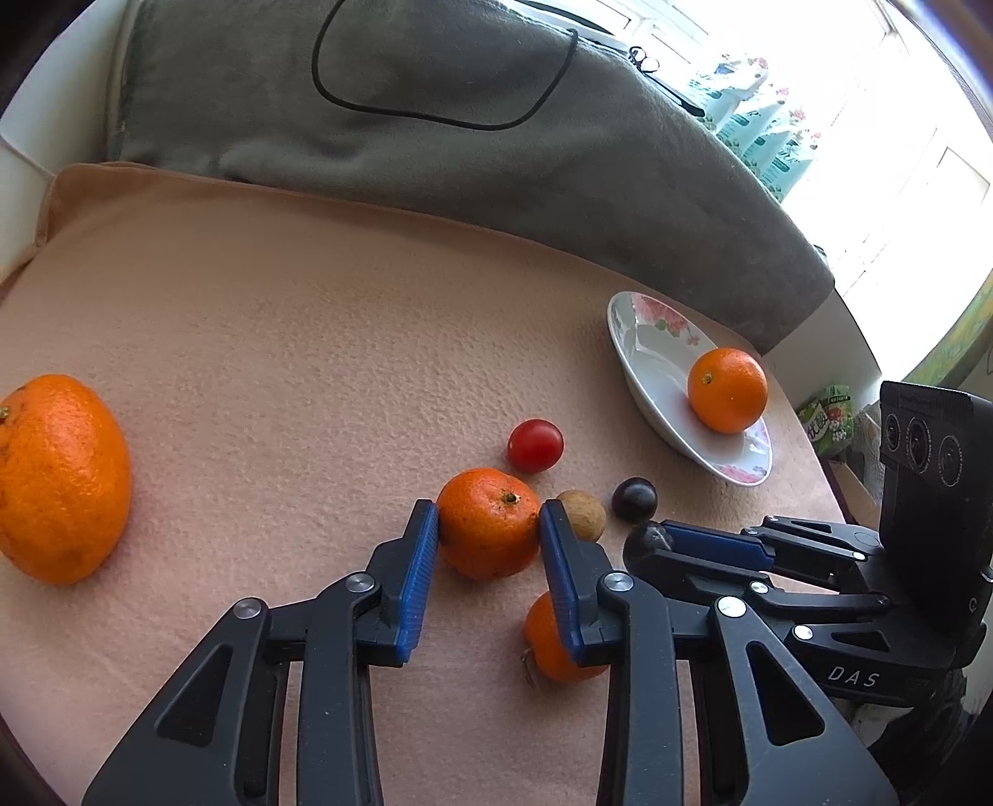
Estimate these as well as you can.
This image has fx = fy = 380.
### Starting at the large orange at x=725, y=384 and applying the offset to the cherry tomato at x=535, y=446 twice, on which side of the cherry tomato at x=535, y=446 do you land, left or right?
left

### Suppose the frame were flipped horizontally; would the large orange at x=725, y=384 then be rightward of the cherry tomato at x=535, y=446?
no

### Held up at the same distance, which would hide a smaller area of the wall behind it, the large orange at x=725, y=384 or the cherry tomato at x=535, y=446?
the cherry tomato

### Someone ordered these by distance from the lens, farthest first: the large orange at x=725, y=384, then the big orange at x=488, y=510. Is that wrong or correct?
correct

